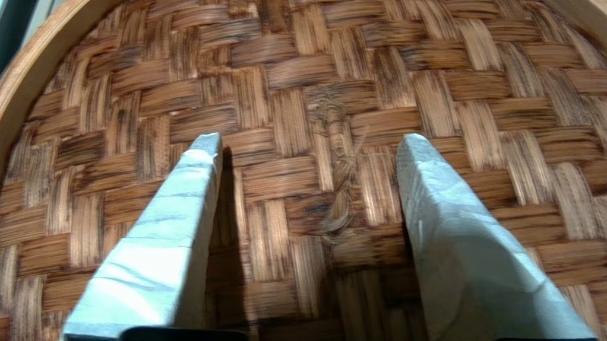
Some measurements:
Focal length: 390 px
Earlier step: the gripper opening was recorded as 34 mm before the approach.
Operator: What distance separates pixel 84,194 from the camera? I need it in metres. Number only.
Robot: 0.143
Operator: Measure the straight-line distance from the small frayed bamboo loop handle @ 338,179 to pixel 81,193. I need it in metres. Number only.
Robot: 0.098
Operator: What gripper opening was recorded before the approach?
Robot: 34 mm
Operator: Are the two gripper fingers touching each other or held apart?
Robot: Held apart
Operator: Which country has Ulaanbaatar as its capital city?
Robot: Ulaanbaatar is the capital city of Mongolia.
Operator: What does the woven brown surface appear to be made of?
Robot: It appears to be made of flat strips of bamboo or a similar plant material.
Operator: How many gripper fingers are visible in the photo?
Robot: Two
